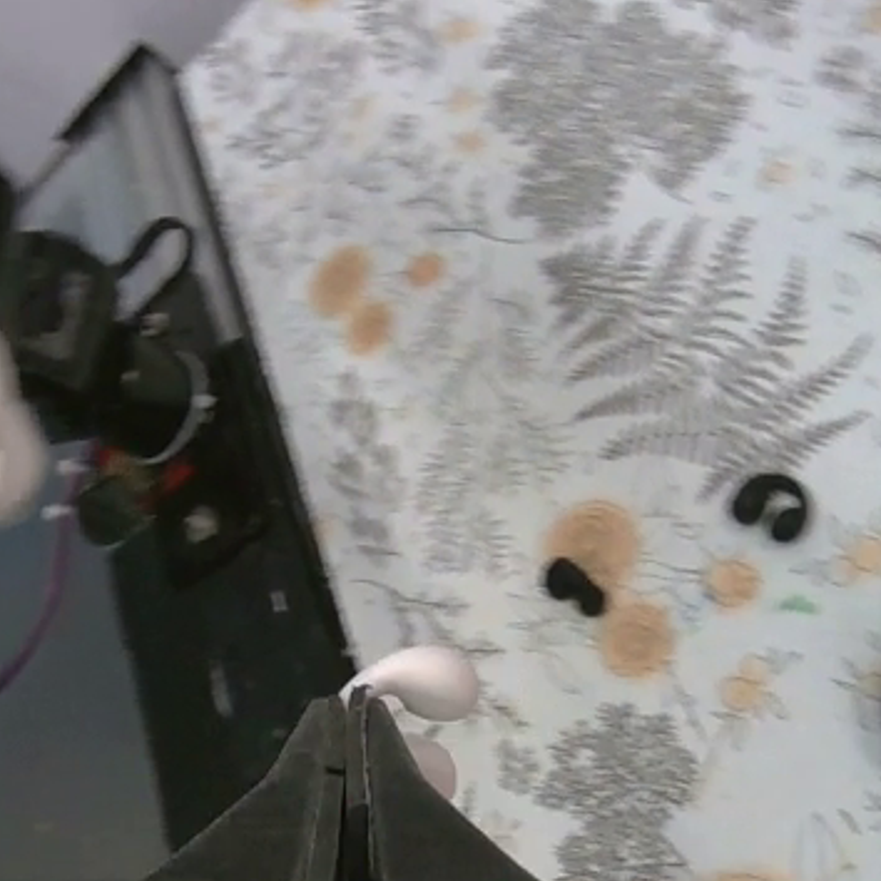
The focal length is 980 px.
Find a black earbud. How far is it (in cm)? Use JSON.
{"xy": [752, 503], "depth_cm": 33.0}
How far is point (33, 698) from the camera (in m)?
0.574
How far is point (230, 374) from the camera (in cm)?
52.7
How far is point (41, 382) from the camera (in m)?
0.429
